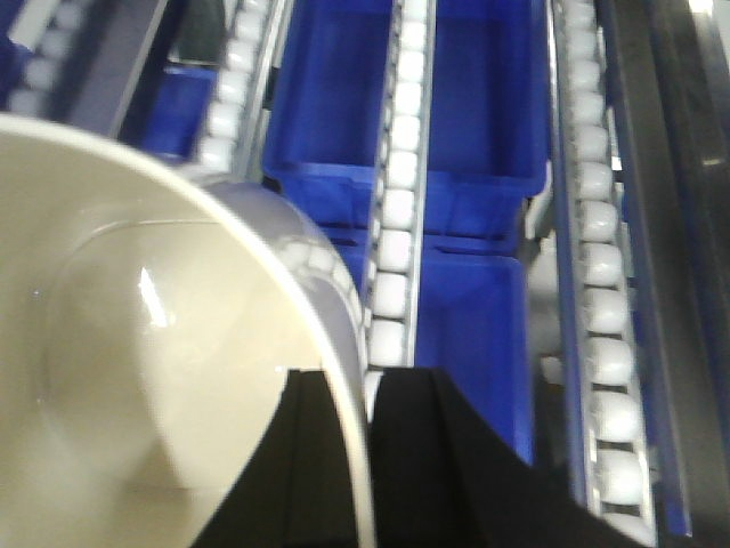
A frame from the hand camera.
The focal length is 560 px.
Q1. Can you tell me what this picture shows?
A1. A cream-coloured, round, hollow object fills the left foreground beside a dark gripper, with blue bins and rows of white rollers on a rack behind it.

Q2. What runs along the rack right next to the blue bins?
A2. rows of white rollers

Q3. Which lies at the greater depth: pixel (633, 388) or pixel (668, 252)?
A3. pixel (668, 252)

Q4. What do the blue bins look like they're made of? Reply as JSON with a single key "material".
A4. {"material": "plastic"}

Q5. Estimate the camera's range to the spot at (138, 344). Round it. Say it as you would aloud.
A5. eighteen centimetres

